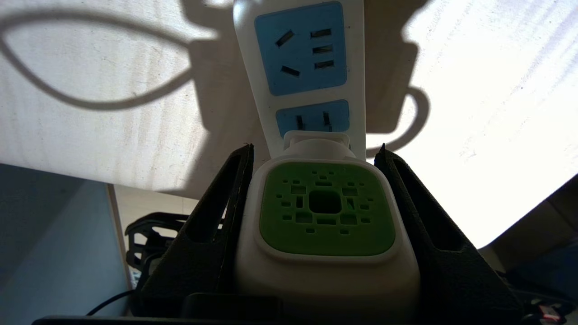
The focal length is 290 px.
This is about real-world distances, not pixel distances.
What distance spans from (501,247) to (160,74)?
1.41m

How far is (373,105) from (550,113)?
10.7cm

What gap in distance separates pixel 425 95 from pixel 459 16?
4.1cm

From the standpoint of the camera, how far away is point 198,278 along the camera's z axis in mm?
72

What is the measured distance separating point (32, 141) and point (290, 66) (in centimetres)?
17.5

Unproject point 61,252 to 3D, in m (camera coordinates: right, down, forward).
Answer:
(-0.780, 0.291, 0.990)

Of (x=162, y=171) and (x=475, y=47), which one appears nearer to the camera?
(x=475, y=47)

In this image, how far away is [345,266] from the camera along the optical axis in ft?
0.24

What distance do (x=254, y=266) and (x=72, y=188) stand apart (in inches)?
48.39

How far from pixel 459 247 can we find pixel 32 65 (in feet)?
0.68

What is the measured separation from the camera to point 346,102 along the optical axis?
135 millimetres

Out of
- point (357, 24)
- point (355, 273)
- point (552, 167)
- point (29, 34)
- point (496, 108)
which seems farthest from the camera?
point (552, 167)

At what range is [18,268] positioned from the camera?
817mm

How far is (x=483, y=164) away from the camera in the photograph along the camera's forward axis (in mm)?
198

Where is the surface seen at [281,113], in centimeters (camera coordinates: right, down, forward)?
(-0.4, -2.5, 13.9)

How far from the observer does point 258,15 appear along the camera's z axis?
0.11m

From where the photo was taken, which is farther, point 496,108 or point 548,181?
point 548,181

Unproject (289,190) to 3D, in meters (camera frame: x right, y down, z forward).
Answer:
(0.000, 0.007, 0.089)

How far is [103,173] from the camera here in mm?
202

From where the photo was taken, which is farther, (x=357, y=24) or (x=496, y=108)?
(x=496, y=108)

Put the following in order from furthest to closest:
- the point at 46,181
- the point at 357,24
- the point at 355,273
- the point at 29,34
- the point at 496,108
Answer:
the point at 46,181, the point at 496,108, the point at 29,34, the point at 357,24, the point at 355,273

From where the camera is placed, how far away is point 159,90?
160mm

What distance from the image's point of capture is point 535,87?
0.16 meters
